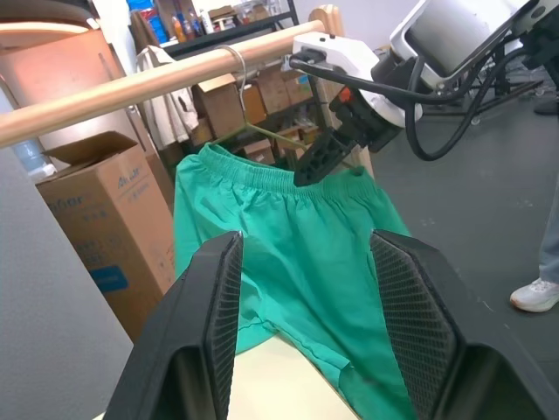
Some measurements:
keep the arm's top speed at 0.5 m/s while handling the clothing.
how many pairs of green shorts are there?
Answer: just one pair
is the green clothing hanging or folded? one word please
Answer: hanging
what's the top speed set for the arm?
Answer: the arm's top speed is set to 0.5 m/s.
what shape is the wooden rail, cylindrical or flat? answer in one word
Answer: cylindrical
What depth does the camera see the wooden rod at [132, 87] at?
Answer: roughly 13.4 inches
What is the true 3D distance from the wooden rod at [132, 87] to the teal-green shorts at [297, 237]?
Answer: roughly 9.1 inches
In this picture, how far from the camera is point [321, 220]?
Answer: roughly 15.0 inches
